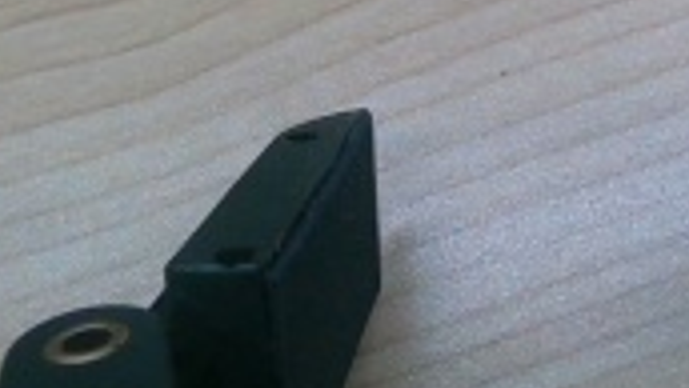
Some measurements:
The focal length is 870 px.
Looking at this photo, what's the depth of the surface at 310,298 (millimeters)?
~76 millimeters
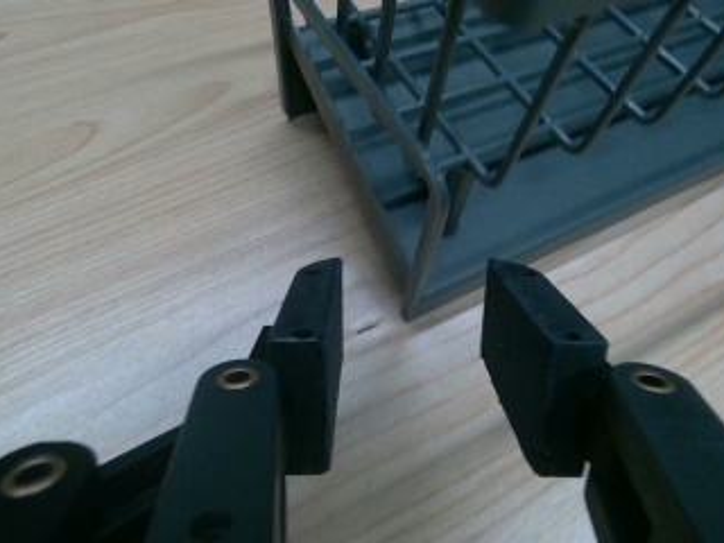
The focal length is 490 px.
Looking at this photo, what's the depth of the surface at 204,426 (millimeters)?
~60 millimeters
